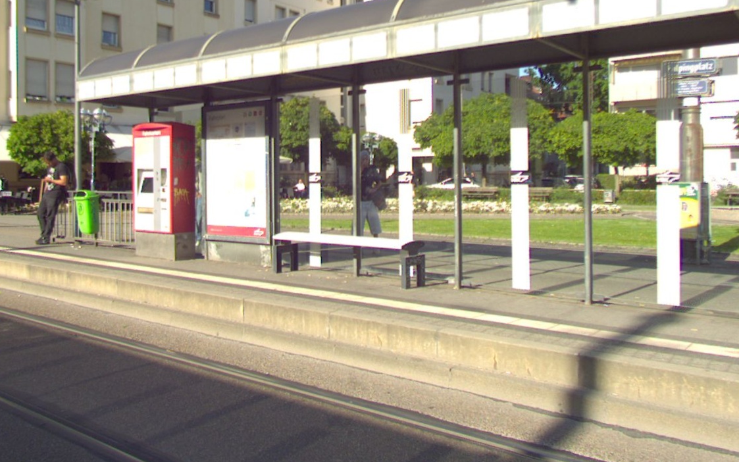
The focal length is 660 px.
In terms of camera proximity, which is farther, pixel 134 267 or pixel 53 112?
pixel 53 112

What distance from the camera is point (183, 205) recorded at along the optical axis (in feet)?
29.9

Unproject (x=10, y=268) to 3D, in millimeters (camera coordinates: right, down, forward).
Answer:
(-4918, 520, 8511)

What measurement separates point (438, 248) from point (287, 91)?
5.11 meters

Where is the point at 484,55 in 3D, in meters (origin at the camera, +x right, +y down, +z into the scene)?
(1.18, -1.77, 6.90)

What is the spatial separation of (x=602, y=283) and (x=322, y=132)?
3.64 meters

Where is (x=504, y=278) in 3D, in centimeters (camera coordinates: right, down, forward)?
(154, 52, 805)

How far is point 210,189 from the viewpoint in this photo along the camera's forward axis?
10.8 meters

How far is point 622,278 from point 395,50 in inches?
177

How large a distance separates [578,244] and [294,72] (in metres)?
8.88

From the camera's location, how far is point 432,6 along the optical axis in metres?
5.68

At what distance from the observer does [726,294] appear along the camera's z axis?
7.26 meters

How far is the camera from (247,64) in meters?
6.87

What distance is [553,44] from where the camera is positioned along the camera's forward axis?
6498 mm

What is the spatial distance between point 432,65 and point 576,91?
71.4 m

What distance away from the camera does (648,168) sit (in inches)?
1616

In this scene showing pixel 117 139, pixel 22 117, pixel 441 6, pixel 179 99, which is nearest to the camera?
pixel 441 6

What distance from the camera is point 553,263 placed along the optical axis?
9989 millimetres

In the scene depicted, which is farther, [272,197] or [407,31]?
[272,197]

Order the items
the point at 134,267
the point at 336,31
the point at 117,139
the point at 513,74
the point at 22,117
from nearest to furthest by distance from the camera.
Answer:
the point at 336,31, the point at 513,74, the point at 134,267, the point at 22,117, the point at 117,139

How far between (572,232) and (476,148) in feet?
66.7

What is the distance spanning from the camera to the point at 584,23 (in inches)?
196

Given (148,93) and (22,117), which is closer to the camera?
(148,93)
